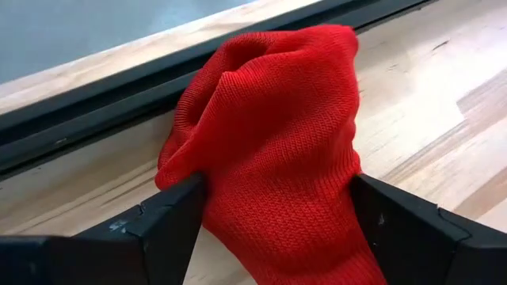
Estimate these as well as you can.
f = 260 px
Question: Which way should the wrist shift in the image, right or left, to go from hovering above the black rail at <119, 99> to hovering above the red glove at <273, 150>?
Answer: right

Question: If the robot clears objects from right to left in the image, which does it pick first, the black rail at <119, 99> or the red glove at <273, 150>?
Answer: the red glove

